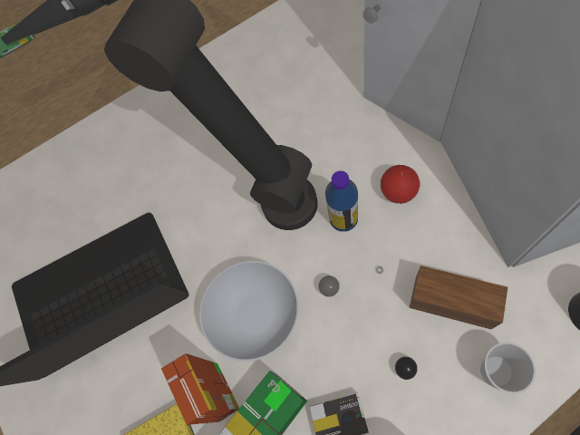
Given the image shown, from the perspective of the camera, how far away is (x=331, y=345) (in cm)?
84.2

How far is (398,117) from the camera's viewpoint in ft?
3.291

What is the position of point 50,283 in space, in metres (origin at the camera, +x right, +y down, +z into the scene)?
(-0.475, 0.131, 0.958)

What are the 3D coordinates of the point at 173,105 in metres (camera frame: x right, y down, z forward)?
(-0.271, -0.263, 1.104)

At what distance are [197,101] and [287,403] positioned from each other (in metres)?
0.488

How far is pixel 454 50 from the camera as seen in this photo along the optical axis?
734 millimetres

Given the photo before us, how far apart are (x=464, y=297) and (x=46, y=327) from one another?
78.2 centimetres

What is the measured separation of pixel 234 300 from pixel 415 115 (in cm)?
52.9

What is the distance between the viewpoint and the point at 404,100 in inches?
36.88

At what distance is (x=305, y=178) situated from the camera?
846 mm

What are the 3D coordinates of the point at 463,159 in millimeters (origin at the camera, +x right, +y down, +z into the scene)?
(342, -113, 882)

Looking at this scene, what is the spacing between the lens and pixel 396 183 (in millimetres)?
872

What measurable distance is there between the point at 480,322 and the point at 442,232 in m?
0.191

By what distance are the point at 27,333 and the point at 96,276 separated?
158 millimetres

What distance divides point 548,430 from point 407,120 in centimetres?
126.6

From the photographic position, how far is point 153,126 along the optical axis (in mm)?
1089

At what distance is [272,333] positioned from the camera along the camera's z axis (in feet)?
2.820

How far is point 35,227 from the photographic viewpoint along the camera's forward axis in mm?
1027
